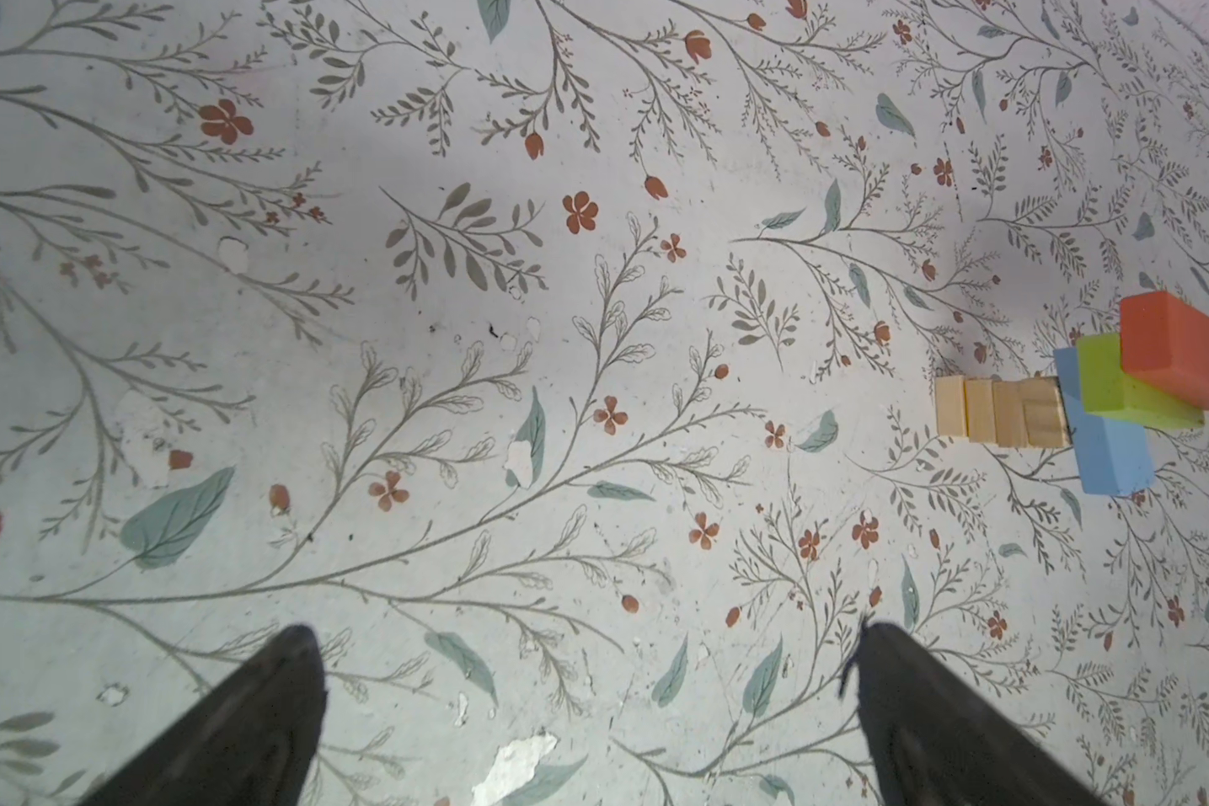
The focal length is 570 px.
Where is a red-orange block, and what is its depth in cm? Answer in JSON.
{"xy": [1186, 354], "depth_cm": 21.4}
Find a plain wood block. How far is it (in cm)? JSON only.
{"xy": [978, 386], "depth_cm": 28.8}
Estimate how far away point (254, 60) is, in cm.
19.6
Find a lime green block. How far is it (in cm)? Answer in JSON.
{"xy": [1119, 397], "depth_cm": 22.5}
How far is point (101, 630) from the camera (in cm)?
16.1
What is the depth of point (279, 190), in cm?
19.4
